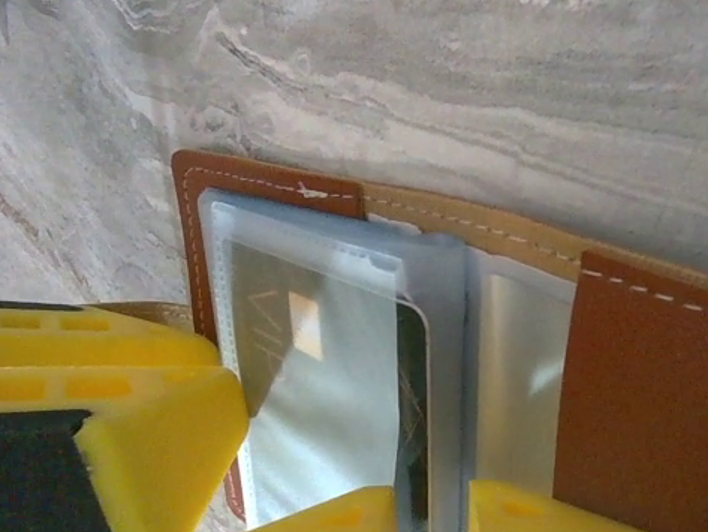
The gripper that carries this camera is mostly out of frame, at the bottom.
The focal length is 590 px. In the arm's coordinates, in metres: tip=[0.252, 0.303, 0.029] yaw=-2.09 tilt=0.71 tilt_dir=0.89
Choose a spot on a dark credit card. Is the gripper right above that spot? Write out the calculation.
Dark credit card: at (413, 408)
Spot straight below the gripper: (432, 509)
Offset right in the image ≈ -0.003 m
Offset up in the image ≈ 0.018 m
Image right, in the arm's axes = (cos(yaw), sin(yaw)) = (cos(-2.09), sin(-2.09)) = (-0.496, -0.868)
Image up, in the arm's axes = (-sin(yaw), cos(yaw)) = (0.868, -0.496)
Move = offset right × image right + offset up × image up = -0.003 × (-0.496, -0.868) + 0.018 × (0.868, -0.496) = (0.017, -0.006) m
Goal = tip + move = (0.252, 0.303) + (0.017, -0.006) = (0.269, 0.297) m
Length of the move = √(0.017² + (-0.006)²) = 0.018 m
Lined up (within 0.02 m)? 0.018 < 0.02, so yes
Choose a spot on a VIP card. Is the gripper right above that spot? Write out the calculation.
VIP card: at (312, 363)
Spot straight below the gripper: (432, 509)
Offset right in the image ≈ -0.027 m
Offset up in the image ≈ 0.018 m
Image right, in the arm's axes = (cos(yaw), sin(yaw)) = (cos(-2.09), sin(-2.09)) = (-0.496, -0.868)
Image up, in the arm's axes = (-sin(yaw), cos(yaw)) = (0.868, -0.496)
Move = offset right × image right + offset up × image up = -0.027 × (-0.496, -0.868) + 0.018 × (0.868, -0.496) = (0.029, 0.015) m
Goal = tip + move = (0.252, 0.303) + (0.029, 0.015) = (0.281, 0.318) m
Length of the move = √(0.029² + 0.015²) = 0.033 m
Lined up (within 0.02 m)? 0.033 ≥ 0.02, so no
